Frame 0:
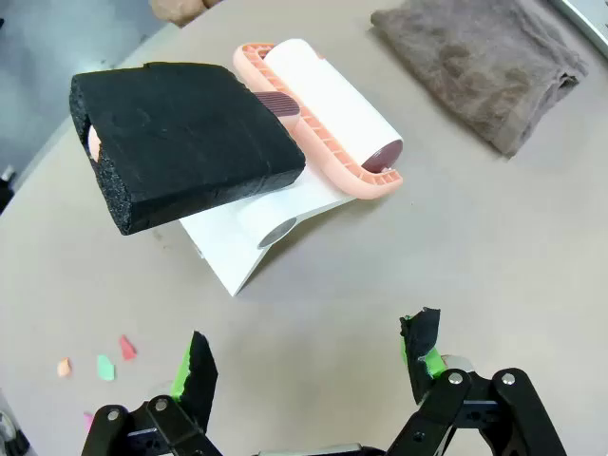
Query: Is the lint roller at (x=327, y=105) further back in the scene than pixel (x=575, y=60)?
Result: No
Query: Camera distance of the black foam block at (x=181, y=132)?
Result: Approx. 4.8 in
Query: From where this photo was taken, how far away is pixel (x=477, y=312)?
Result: Approx. 8.9 in
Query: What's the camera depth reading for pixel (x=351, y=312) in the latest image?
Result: Approx. 9.3 in
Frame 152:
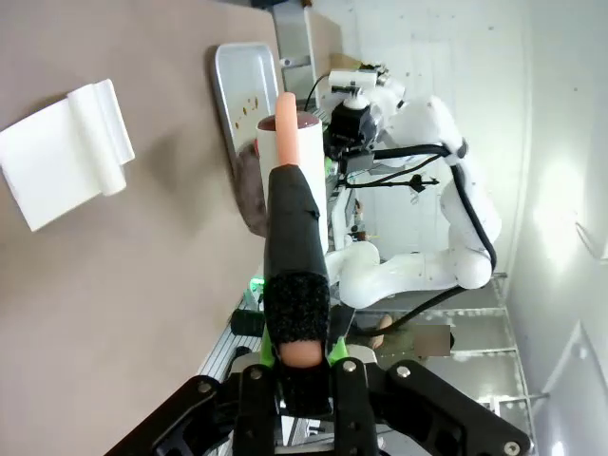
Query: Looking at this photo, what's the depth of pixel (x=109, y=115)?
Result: Approx. 11.5 in
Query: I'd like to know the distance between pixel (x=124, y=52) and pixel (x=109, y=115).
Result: Approx. 5.4 in
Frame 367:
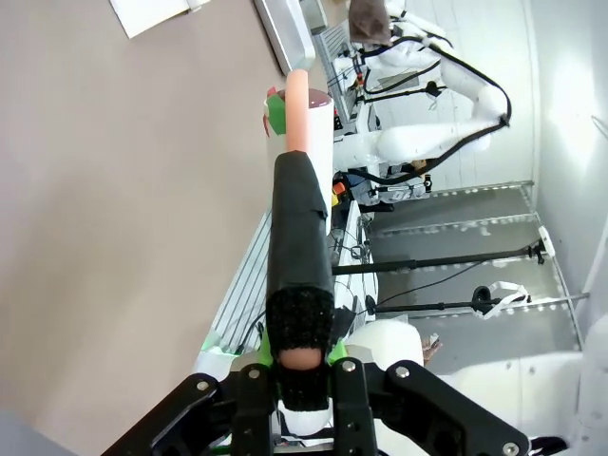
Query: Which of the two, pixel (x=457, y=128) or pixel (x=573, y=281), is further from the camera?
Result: Pixel (x=573, y=281)
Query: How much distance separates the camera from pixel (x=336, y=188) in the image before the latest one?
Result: Approx. 95.3 in
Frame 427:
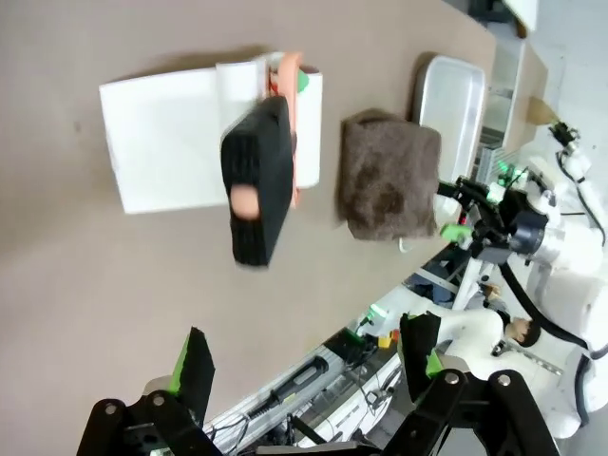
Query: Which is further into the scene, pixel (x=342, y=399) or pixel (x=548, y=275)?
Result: Pixel (x=342, y=399)
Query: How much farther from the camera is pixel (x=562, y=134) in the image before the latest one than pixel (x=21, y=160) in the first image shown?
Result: 56.8 in
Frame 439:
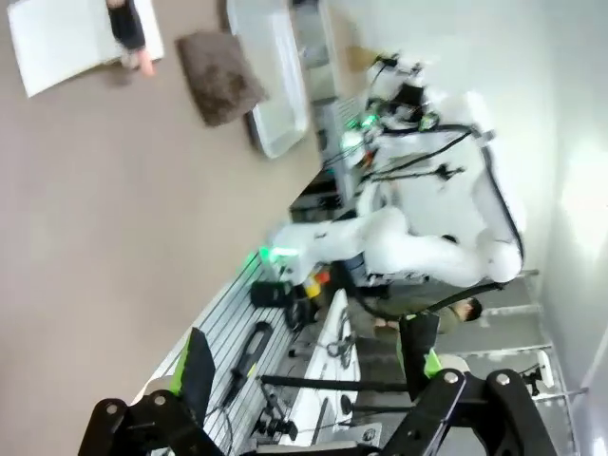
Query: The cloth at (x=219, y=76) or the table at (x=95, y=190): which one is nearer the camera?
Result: The table
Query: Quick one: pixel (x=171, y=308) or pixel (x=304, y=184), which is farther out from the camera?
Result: Pixel (x=304, y=184)
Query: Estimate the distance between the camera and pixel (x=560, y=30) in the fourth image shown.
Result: Approx. 90.1 in
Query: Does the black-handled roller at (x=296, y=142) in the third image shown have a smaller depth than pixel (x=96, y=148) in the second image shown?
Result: Yes
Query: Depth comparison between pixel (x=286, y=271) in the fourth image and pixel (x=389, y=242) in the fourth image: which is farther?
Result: Pixel (x=389, y=242) in the fourth image
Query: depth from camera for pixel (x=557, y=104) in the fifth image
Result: Approx. 107.8 in
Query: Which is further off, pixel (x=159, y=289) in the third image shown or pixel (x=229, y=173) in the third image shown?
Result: Pixel (x=229, y=173) in the third image shown
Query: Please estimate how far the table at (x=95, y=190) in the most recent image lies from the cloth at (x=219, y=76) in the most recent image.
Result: Approx. 10.7 in
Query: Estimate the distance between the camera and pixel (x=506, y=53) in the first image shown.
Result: Approx. 9.1 in
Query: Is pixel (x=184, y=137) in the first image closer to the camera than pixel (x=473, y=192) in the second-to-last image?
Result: Yes
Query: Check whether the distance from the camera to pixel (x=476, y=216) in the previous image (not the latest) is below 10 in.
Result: No
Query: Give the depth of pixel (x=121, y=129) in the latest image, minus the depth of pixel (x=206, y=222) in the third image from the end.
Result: -3.5 in
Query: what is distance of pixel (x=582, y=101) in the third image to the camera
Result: Approx. 81.3 in
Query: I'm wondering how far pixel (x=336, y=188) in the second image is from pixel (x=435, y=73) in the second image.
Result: Approx. 80.2 in
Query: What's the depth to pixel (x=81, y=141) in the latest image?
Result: Approx. 11.7 in
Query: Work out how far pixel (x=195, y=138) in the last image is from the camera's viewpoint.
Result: Approx. 19.2 in
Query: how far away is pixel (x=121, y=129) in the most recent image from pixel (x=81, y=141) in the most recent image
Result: Approx. 2.5 in
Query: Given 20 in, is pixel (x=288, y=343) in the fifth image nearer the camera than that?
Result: No
